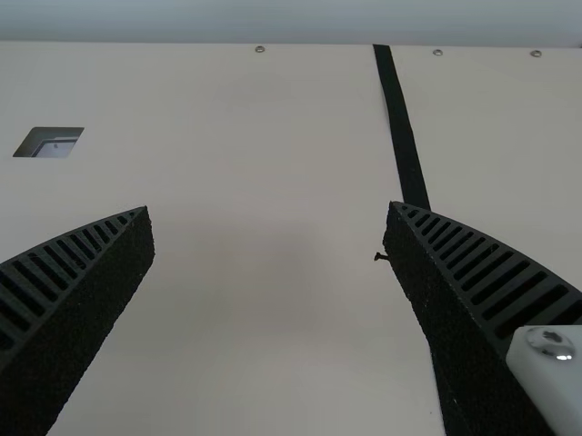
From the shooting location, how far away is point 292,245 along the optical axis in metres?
0.315

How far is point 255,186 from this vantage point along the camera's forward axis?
0.356 metres

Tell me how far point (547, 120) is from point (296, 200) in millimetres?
324

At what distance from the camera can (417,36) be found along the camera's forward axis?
55.3 cm

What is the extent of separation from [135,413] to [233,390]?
0.217 feet

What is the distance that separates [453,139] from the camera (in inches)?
15.66

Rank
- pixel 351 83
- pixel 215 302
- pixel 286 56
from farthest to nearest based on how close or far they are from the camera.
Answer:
pixel 286 56 → pixel 351 83 → pixel 215 302

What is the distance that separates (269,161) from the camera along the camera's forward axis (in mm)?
377

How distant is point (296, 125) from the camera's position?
0.412 meters

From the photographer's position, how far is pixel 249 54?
19.86 inches

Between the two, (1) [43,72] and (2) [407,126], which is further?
(1) [43,72]

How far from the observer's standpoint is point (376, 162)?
376mm

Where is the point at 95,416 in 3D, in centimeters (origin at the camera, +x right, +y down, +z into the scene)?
(-13.1, 13.3, 23.5)

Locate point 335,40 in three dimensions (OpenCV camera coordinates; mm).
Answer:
(68, -280, 562)

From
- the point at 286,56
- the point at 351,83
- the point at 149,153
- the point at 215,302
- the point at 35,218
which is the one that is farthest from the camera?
the point at 286,56

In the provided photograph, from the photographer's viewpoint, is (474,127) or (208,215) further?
(474,127)

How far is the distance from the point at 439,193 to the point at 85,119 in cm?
40.8

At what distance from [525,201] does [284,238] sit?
0.239 m

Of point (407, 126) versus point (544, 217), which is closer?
point (544, 217)

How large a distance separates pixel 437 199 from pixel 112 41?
21.79 inches

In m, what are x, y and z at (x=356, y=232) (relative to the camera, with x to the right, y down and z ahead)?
(0.058, 0.014, 0.323)

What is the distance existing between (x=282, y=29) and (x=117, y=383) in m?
0.522

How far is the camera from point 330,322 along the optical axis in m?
0.274
